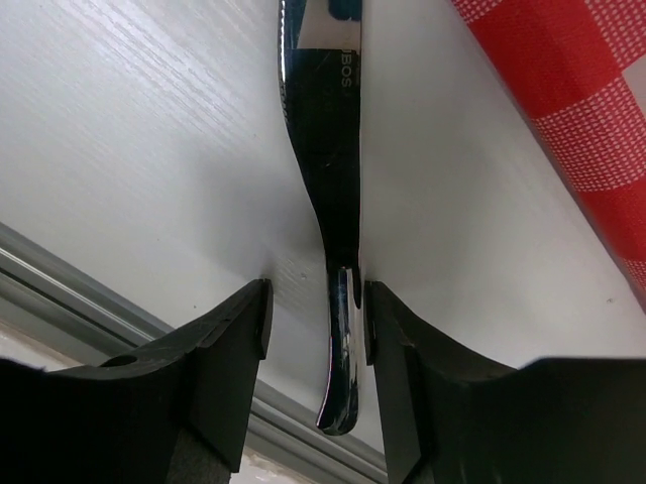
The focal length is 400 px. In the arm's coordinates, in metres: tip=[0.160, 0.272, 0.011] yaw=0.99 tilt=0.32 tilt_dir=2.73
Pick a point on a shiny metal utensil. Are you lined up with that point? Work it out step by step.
Shiny metal utensil: at (319, 39)
Going straight down, the gripper lands at: (316, 286)
Error right in the picture: about 0.003 m
Error up in the picture: about 0.085 m
Picture right, in the arm's axes = (cos(yaw), sin(yaw)) = (cos(0.99), sin(0.99)) = (0.549, 0.836)
Picture up, in the arm's axes = (-sin(yaw), cos(yaw)) = (-0.836, 0.549)
Move = error right * picture right + error up * picture up = 0.003 * (0.549, 0.836) + 0.085 * (-0.836, 0.549) = (-0.069, 0.049) m
Goal = tip + move = (0.160, 0.272) + (-0.069, 0.049) = (0.091, 0.321) m
Length of the move = sqrt((-0.069)^2 + 0.049^2) = 0.085 m
Lined up (within 0.02 m)? 0.085 >= 0.02, so no
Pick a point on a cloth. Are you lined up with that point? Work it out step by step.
Cloth: at (568, 57)
Going straight down, the gripper lands at: (316, 286)
Error right in the picture: about 0.059 m
Error up in the picture: about 0.083 m
Picture right, in the arm's axes = (cos(yaw), sin(yaw)) = (cos(0.99), sin(0.99)) = (0.549, 0.836)
Picture up, in the arm's axes = (-sin(yaw), cos(yaw)) = (-0.836, 0.549)
Move = error right * picture right + error up * picture up = 0.059 * (0.549, 0.836) + 0.083 * (-0.836, 0.549) = (-0.037, 0.095) m
Goal = tip + move = (0.160, 0.272) + (-0.037, 0.095) = (0.123, 0.367) m
Length of the move = sqrt((-0.037)^2 + 0.095^2) = 0.102 m
Lined up (within 0.02 m)? 0.102 >= 0.02, so no
